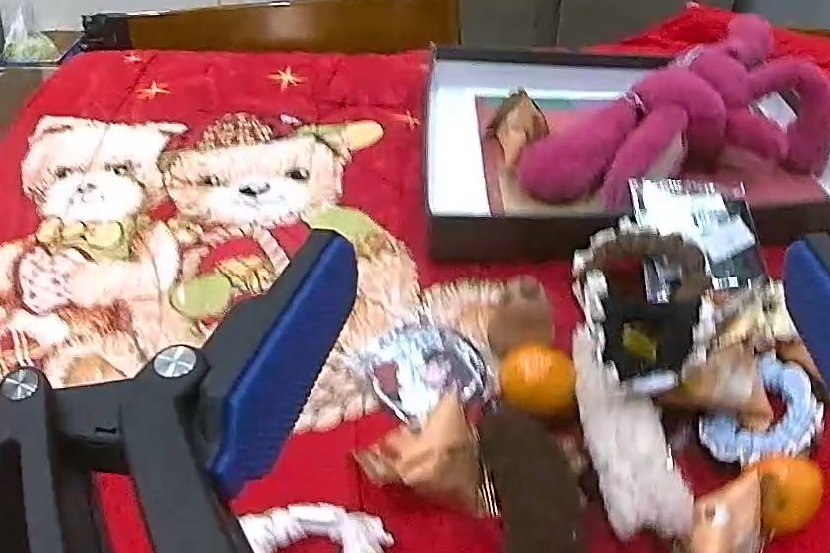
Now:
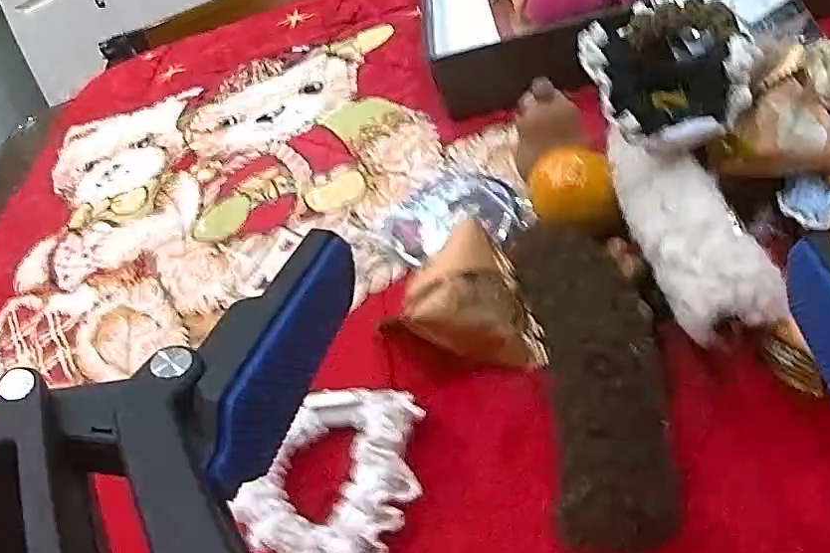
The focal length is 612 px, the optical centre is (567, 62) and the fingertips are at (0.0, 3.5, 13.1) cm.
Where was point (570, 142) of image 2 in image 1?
[543, 337]
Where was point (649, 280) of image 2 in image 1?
[591, 481]
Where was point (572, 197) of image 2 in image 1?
[539, 391]
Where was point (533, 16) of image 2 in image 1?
[523, 180]
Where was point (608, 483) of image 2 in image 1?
out of view
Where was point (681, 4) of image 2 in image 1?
[663, 235]
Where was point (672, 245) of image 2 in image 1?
[619, 467]
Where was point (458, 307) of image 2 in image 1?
[440, 476]
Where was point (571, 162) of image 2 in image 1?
[543, 360]
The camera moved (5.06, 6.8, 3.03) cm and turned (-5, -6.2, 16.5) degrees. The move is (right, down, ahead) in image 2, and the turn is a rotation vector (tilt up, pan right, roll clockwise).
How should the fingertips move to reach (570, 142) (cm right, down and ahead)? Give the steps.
Match in image 1: (543, 337)
Lens distortion: too large to triangulate
Depth ≈ 25.4 cm
Right of the camera = (x − centre x) × depth ÷ focal length = (570 − 567) × 25.4 ÷ 612 = 0.1 cm
Down from the camera = (y − centre y) × depth ÷ focal length = (142 − 62) × 25.4 ÷ 612 = 3.3 cm
Offset = (right, down, depth) − fingertips = (0.1, 3.3, 25.4) − (0.0, 3.5, 13.1) = (0.1, -0.2, 12.3) cm
Would closing now pinch that exact spot? no
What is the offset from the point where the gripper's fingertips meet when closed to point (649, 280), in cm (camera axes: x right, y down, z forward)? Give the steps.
Match in image 1: (591, 481)
Lens distortion: too large to triangulate
Depth ≈ 18.9 cm
Right of the camera ≈ 2.7 cm
Down from the camera ≈ 7.1 cm
Offset = (right, down, depth) − fingertips = (2.7, 7.1, 18.9) − (0.0, 3.5, 13.1) = (2.7, 3.6, 5.8) cm
Would closing now pinch that exact spot? no
